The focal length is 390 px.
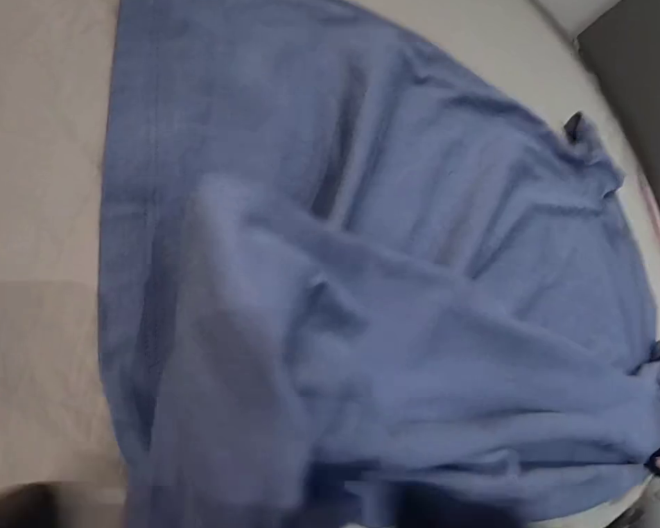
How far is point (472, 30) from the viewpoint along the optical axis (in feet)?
1.35

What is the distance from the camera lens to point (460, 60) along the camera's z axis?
0.34 m

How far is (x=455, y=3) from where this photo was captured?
1.409 feet

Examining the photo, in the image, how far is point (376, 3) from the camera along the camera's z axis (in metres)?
0.29

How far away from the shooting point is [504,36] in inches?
19.72
